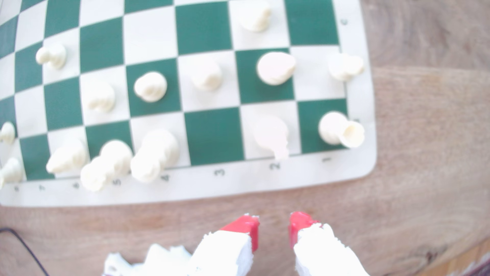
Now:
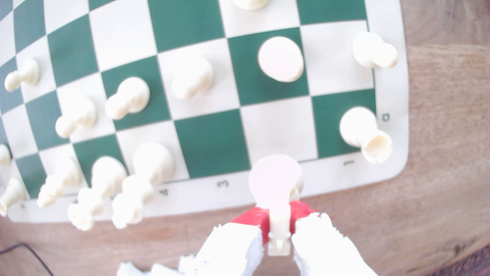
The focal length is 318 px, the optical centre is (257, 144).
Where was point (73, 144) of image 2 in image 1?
[86, 127]
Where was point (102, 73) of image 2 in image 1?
[126, 66]
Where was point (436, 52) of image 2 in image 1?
[397, 70]
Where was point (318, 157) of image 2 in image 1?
[301, 153]
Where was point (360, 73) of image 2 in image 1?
[335, 85]
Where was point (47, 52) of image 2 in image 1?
[77, 42]
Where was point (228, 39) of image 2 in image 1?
[235, 51]
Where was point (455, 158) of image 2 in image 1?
[418, 163]
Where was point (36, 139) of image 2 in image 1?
[48, 119]
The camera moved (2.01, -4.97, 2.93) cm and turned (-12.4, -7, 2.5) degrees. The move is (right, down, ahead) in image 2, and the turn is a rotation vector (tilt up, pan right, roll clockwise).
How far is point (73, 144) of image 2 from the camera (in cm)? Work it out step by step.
In image 1: (86, 127)
Lens distortion: too large to triangulate
Depth ≈ 17.2 cm
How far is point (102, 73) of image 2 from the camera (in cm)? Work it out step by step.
In image 1: (126, 66)
Lens distortion: too large to triangulate
Depth ≈ 15.5 cm
